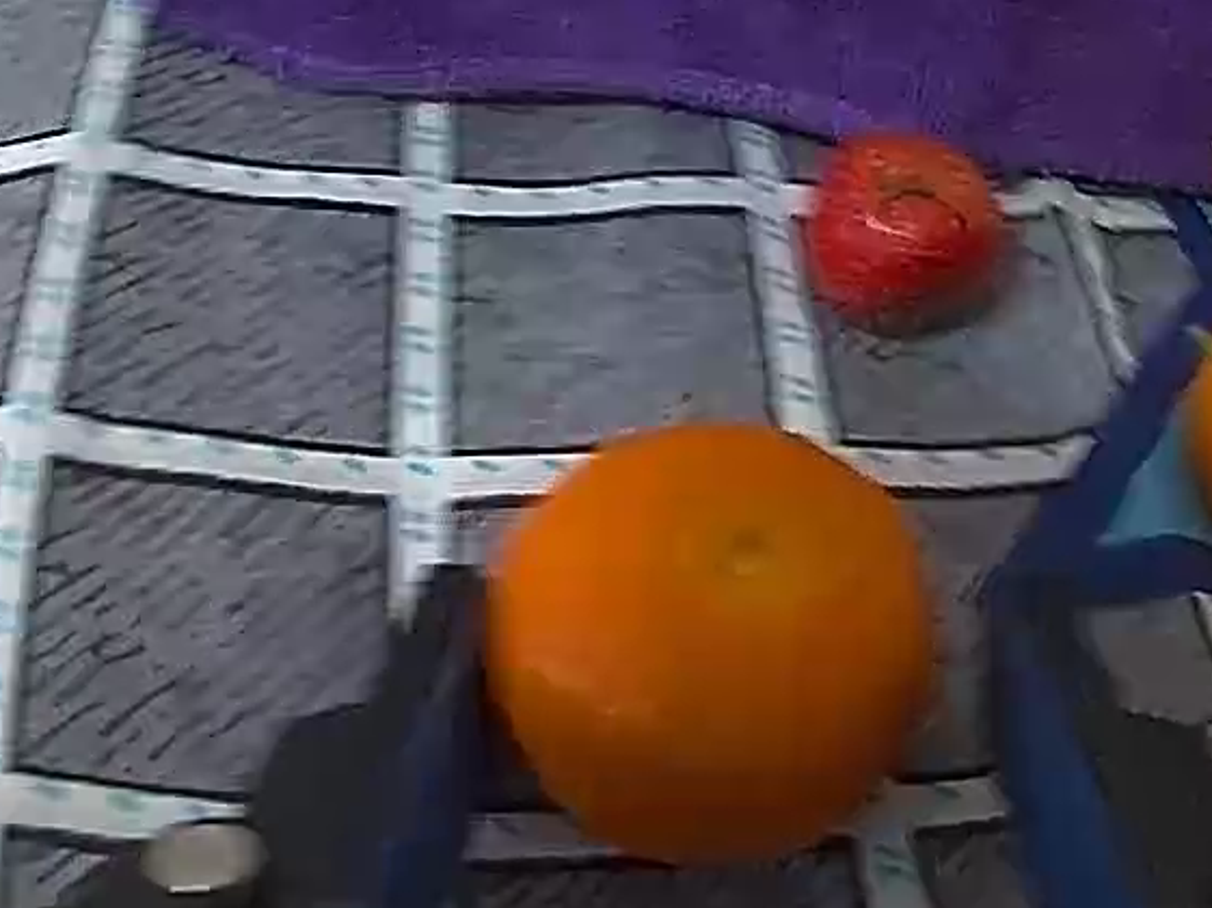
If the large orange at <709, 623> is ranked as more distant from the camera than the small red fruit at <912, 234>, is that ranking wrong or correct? Wrong
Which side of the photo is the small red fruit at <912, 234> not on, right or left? Left
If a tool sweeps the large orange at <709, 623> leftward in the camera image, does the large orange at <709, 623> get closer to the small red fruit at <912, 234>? No
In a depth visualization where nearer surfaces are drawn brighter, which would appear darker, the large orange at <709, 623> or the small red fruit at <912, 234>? The small red fruit
